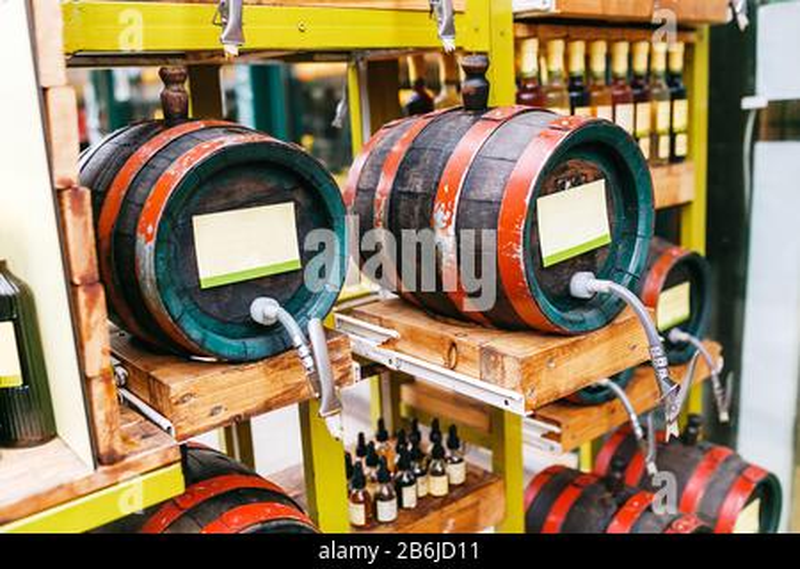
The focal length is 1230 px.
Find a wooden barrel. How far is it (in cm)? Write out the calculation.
Pixel: (502, 203)
Edge pixels: (352, 171), (648, 242)
Size in the image = sqrt((648 - 352)^2 + (242 - 171)^2) = 304 px
Real size ≈ 43.5 cm
Distance from the camera = focal length * real size / size in the image = 1230 * 43.5 / 304 = 176.0 cm
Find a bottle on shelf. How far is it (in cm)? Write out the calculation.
Pixel: (660, 107)
Edge pixels: (660, 41), (662, 164)
Size in the image = sqrt((662 - 660)^2 + (164 - 41)^2) = 123 px
Real size ≈ 23.4 cm
Distance from the camera = focal length * real size / size in the image = 1230 * 23.4 / 123 = 234.0 cm
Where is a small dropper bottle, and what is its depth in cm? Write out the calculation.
Pixel: (384, 495)
Edge pixels: (383, 457), (386, 521)
Size in the image = sqrt((386 - 383)^2 + (521 - 457)^2) = 64 px
Real size ≈ 11.1 cm
Distance from the camera = focal length * real size / size in the image = 1230 * 11.1 / 64 = 213.3 cm
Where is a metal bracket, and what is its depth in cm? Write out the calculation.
Pixel: (420, 367)
Edge pixels: (335, 324), (525, 413)
Size in the image = sqrt((525 - 335)^2 + (413 - 324)^2) = 210 px
Real size ≈ 31.7 cm
Distance from the camera = focal length * real size / size in the image = 1230 * 31.7 / 210 = 185.7 cm
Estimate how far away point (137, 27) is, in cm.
162.0
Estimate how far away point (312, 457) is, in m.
1.947
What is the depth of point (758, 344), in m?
2.760
